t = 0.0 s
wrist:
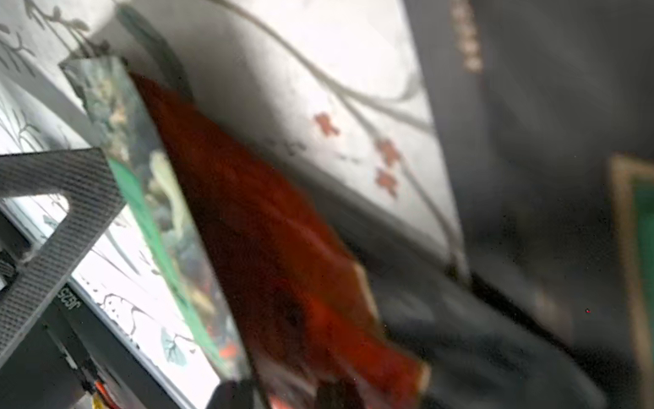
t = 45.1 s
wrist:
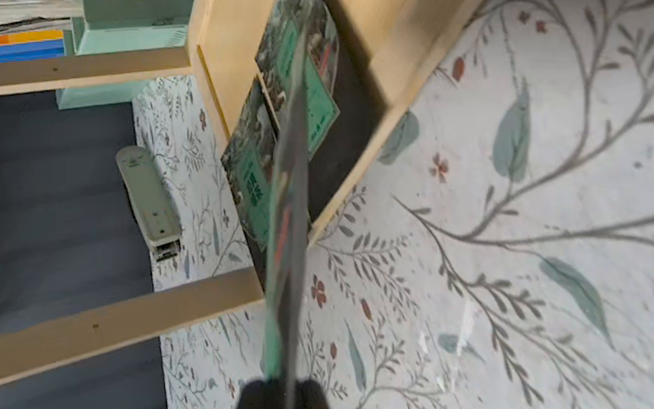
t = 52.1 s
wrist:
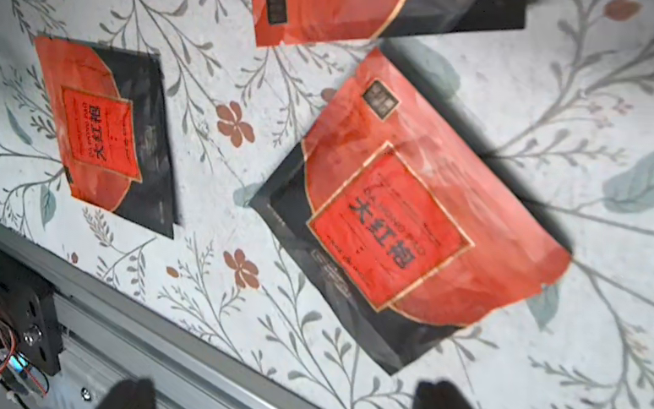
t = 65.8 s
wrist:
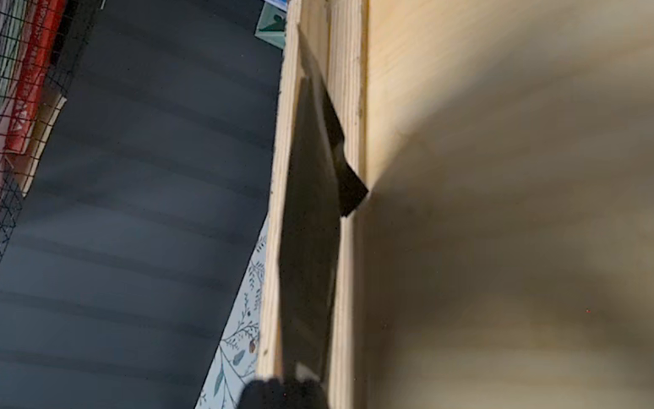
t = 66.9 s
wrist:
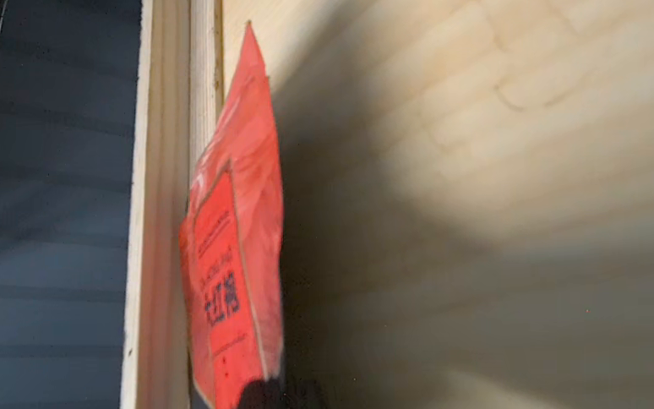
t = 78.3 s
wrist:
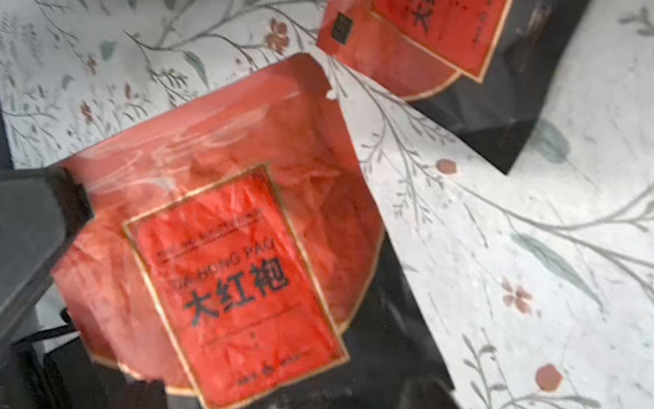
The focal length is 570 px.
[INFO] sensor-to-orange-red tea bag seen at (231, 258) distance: 12.8 cm.
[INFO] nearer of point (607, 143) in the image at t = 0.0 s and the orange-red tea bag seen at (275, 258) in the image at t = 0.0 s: Point (607, 143) in the image at t = 0.0 s.
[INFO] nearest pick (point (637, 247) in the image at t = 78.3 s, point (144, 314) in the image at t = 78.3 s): Point (144, 314) in the image at t = 78.3 s.
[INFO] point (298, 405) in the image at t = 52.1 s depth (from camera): 27.1 cm.
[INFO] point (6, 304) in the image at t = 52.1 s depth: 39.5 cm.
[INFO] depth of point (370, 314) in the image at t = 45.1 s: 29.1 cm.
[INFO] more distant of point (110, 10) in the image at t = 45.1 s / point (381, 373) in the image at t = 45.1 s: Point (110, 10) in the image at t = 45.1 s.
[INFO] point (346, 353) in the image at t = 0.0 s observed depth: 10.5 cm.
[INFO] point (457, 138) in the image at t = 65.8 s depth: 15.6 cm.
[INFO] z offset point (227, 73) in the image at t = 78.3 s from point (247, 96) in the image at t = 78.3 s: 16.2 cm.
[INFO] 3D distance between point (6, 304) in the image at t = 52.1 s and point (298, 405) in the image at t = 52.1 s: 24.2 cm.
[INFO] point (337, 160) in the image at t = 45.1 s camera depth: 23.4 cm.
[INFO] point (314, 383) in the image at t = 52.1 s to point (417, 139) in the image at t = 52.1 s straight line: 12.6 cm.
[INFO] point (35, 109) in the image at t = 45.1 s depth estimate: 69.7 cm.
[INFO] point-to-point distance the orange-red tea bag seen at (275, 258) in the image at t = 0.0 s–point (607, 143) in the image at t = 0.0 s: 6.4 cm.
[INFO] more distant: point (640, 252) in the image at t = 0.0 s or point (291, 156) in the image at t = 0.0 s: Point (291, 156) in the image at t = 0.0 s.
